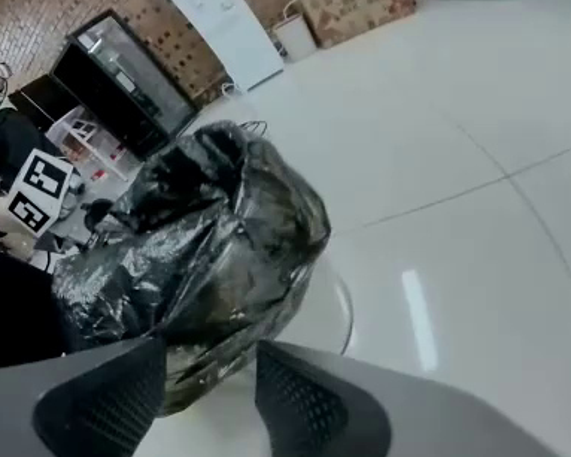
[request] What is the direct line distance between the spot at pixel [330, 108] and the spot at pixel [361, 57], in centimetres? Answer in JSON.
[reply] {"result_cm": 43.1}
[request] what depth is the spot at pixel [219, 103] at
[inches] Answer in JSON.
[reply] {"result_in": 58.2}
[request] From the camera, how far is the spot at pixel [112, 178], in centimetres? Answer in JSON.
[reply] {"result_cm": 153.4}
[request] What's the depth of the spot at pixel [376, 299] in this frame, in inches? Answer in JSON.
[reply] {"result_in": 14.0}
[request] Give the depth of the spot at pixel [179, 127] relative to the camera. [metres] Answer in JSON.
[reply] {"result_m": 1.504}
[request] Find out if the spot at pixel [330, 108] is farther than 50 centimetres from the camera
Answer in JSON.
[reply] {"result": true}
